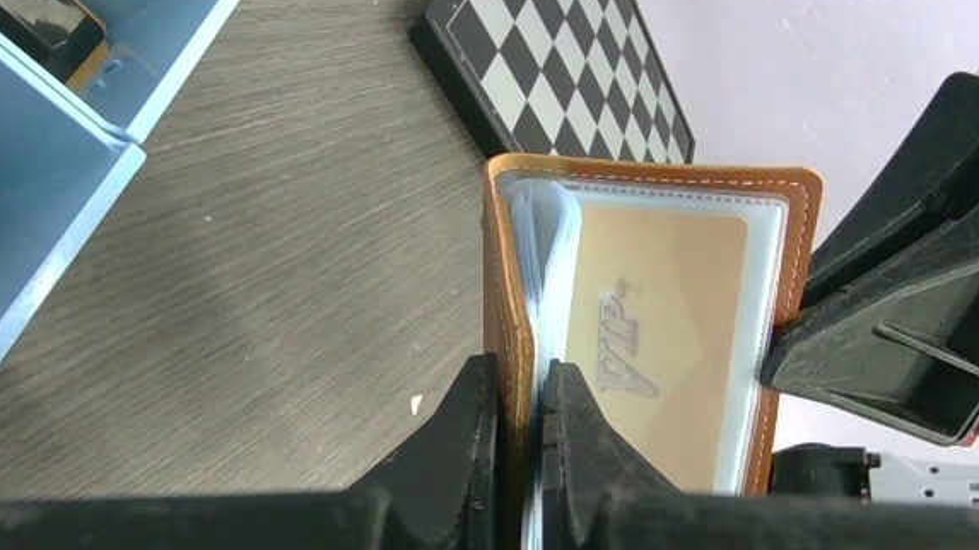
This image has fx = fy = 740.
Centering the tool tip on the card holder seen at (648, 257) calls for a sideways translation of 3 cm right.
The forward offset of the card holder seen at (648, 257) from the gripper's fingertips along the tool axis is 3 cm.
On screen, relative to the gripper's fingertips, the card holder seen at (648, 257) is higher.
